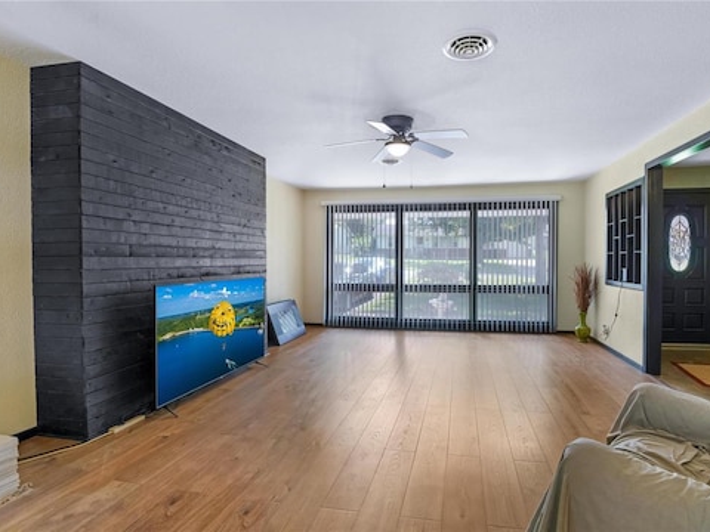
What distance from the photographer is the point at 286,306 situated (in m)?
6.27

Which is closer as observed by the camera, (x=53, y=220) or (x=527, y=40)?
(x=527, y=40)

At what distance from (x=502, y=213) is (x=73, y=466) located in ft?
19.3

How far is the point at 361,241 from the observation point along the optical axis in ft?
22.6

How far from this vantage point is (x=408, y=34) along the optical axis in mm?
2125

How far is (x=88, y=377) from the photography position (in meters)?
2.82

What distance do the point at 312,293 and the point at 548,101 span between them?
5.17 metres

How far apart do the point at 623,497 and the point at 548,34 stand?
2.23 metres

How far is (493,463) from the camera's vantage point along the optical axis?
224cm

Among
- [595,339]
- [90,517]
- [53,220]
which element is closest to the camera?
[90,517]

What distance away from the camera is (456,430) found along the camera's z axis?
106 inches

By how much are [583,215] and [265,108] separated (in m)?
5.16

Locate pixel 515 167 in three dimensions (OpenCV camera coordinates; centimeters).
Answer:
(220, -134, 504)

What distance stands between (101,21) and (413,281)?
207 inches

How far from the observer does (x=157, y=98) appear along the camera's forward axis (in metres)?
3.28

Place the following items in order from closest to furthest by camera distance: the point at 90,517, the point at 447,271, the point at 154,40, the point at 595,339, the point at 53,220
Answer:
the point at 90,517, the point at 154,40, the point at 53,220, the point at 595,339, the point at 447,271

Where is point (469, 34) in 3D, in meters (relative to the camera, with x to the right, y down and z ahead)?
(0.64, -1.28, 2.07)

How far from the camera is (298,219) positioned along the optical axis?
22.9ft

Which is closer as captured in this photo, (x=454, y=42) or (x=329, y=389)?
(x=454, y=42)

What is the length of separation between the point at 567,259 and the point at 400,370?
3.69 metres

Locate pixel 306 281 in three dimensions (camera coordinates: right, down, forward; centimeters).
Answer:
(-83, 29, 720)

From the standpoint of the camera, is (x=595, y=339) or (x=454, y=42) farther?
(x=595, y=339)

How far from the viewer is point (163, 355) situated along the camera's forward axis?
10.3ft
